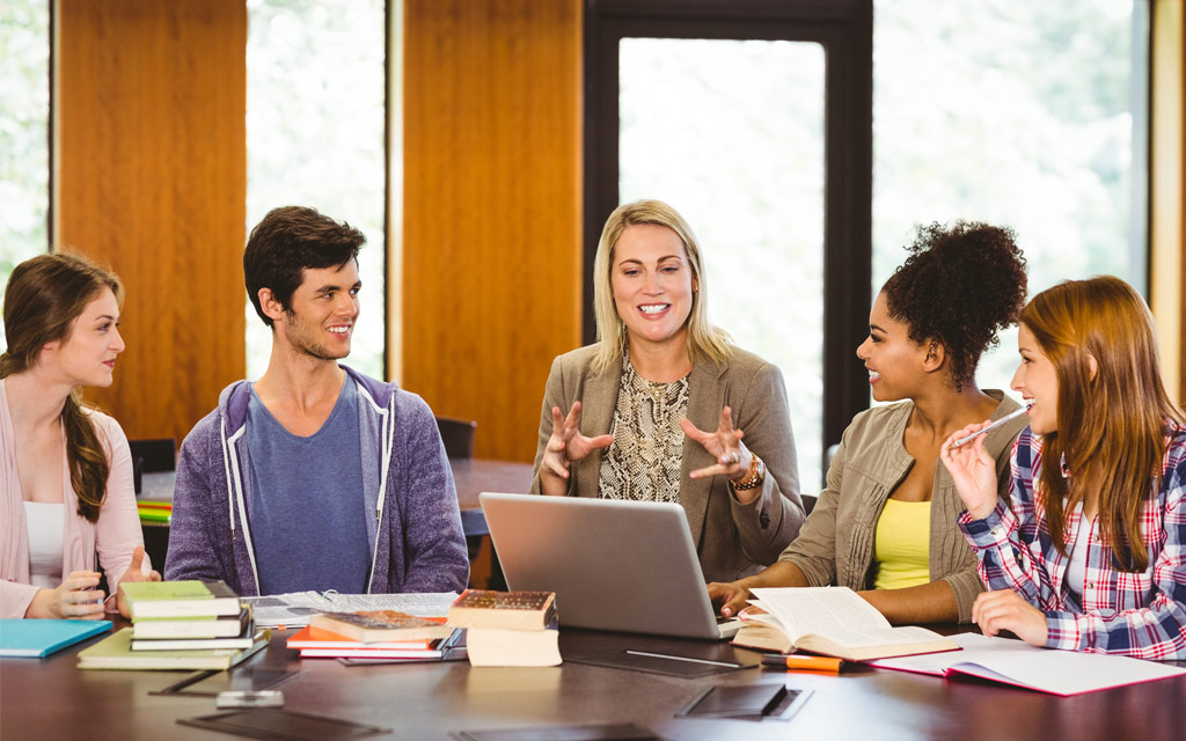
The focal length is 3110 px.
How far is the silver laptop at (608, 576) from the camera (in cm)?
464.8
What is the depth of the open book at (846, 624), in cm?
460.6
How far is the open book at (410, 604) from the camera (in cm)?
482.1
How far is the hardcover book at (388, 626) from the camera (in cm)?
457.9
